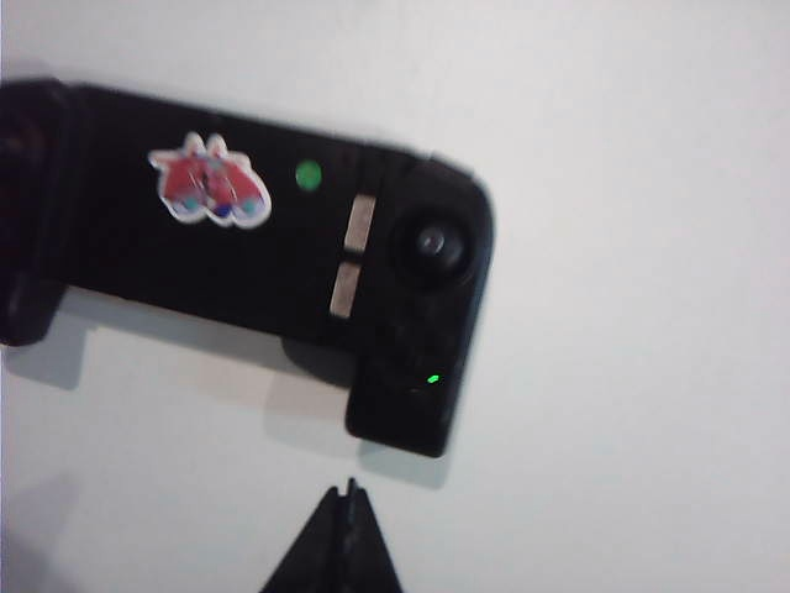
In the photo, does the thumbstick lie right or left of the sticker? right
If the robot picked up the remote control, which horizontal direction would it need to carry it to reach the thumbstick? right
Is the width of the sticker over 2 centimetres? Yes or no? yes
